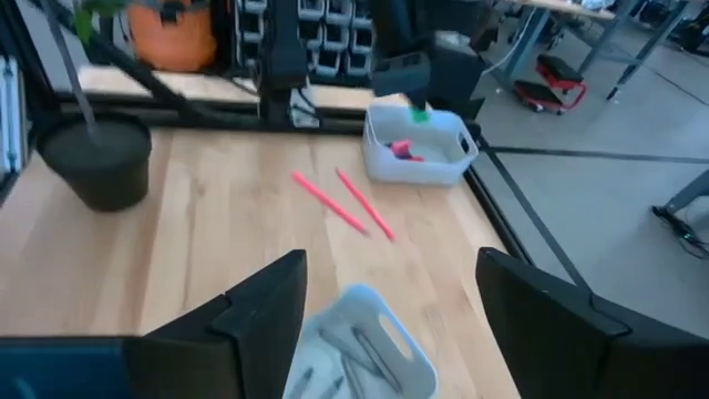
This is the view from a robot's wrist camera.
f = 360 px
**Figure out the depth difference between the spot at (578, 123) and the closer spot at (359, 340)
Options: 441.8 cm | 259.0 cm**
259.0 cm

**Report the depth value at the spot at (400, 78).
Options: 18.4 cm | 32.2 cm**
32.2 cm

**How much more distant from the viewpoint is the spot at (10, 201) than the spot at (40, 334)?
Options: 6.2 cm | 14.6 cm | 9.5 cm**
9.5 cm

**Now find how far the spot at (400, 78) is from the spot at (10, 201).
Options: 74.7 cm | 52.4 cm**
52.4 cm

**How far into the scene is the spot at (380, 279), counting from the camera?
Options: 50.6 cm | 105.4 cm**
50.6 cm

**So how far away from us is the spot at (573, 123) in this picture?
Options: 191.4 cm | 122.0 cm | 77.8 cm | 300.1 cm**
300.1 cm

**I'm wondering how far the spot at (40, 334) is from the spot at (578, 123).
Options: 1040.6 cm | 608.3 cm | 355.6 cm**
355.6 cm

**How far apart are the spot at (380, 279) and the spot at (359, 340) in real space, point to point?
Options: 6.8 cm | 9.9 cm | 4.7 cm**
9.9 cm

